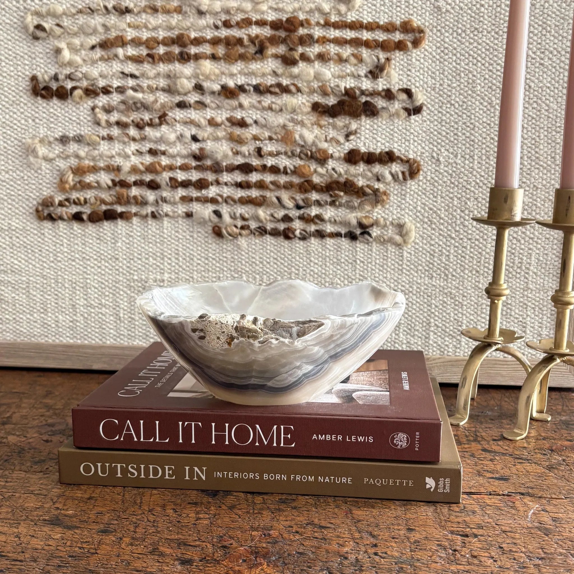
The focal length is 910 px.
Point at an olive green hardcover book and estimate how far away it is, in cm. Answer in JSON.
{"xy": [271, 471], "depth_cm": 66.1}
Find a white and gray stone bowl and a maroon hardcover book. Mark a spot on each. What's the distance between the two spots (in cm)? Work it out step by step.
White and gray stone bowl: pixel (270, 335), depth: about 64.3 cm
Maroon hardcover book: pixel (298, 428), depth: about 65.9 cm
Difference across the image: about 7.1 cm
Depth difference = 65.9 - 64.3 = 1.6 cm
Total distance = sqrt(difference across the image^2 + depth difference^2) = sqrt(7.1^2 + 1.6^2) = 7.3 cm
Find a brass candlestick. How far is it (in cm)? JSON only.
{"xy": [496, 294], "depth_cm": 74.7}
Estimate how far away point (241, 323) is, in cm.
64.8
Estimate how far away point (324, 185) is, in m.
0.90
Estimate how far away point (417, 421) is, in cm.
64.9
